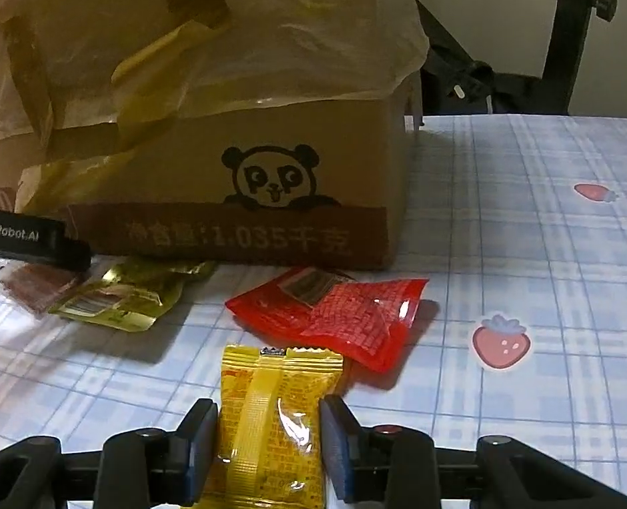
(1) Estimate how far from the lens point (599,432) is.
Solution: 14.4 centimeters
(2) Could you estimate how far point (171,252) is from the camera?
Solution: 26.5 centimeters
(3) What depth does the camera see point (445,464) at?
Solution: 8.7 centimeters
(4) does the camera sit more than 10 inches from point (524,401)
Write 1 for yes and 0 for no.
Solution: 0
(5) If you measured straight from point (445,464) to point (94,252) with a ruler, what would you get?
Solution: 25.8 centimeters
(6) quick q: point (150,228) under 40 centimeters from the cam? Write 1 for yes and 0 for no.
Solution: 1
